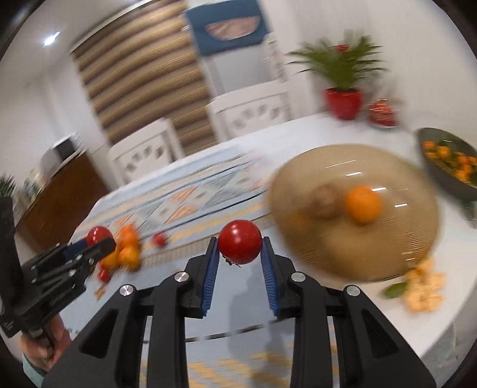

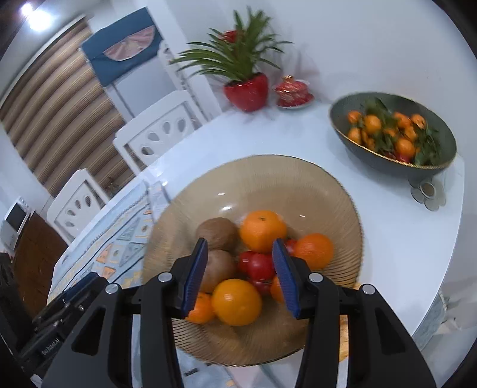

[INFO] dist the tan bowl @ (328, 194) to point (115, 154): 190.8 cm.
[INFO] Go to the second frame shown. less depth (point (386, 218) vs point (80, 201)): Point (386, 218).
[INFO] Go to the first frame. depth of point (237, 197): 37.1 cm.
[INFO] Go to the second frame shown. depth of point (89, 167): 138.5 cm.
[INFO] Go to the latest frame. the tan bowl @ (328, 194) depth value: 20.2 cm.
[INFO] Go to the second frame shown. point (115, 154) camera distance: 150.4 cm.
